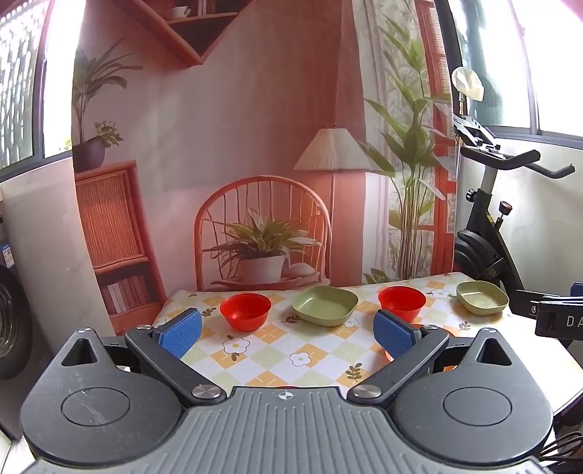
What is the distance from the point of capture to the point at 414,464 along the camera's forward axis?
1.33 inches

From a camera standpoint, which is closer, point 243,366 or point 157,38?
point 243,366

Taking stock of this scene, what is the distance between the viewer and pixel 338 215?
828mm

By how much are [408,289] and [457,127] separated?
2.180ft

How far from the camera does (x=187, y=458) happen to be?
36 millimetres

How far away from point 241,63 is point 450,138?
2.465 feet

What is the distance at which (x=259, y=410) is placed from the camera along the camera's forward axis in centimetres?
5.3

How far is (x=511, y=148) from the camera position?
33.74 inches

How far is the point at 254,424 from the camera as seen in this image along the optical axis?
0.05 meters

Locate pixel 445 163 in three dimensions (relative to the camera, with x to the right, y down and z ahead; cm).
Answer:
(57.2, -29.8, 83.2)

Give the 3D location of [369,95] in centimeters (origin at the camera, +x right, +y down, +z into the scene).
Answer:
(25.2, -45.8, 71.7)

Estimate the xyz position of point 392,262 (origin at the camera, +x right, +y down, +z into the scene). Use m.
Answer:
(0.372, 0.058, 0.913)

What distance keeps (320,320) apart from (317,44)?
2.471ft

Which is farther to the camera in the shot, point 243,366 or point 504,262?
point 504,262

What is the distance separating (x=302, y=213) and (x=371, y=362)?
0.47m

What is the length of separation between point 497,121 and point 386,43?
93.0 cm

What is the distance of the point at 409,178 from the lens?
0.83 m

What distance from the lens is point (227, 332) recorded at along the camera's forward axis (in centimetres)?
58.9

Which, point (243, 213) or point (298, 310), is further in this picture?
point (243, 213)

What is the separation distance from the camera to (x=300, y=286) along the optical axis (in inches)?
34.87

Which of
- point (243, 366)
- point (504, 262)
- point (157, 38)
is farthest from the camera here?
point (504, 262)

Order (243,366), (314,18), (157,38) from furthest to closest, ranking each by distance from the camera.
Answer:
(314,18) > (157,38) > (243,366)

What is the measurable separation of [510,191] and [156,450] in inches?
55.70
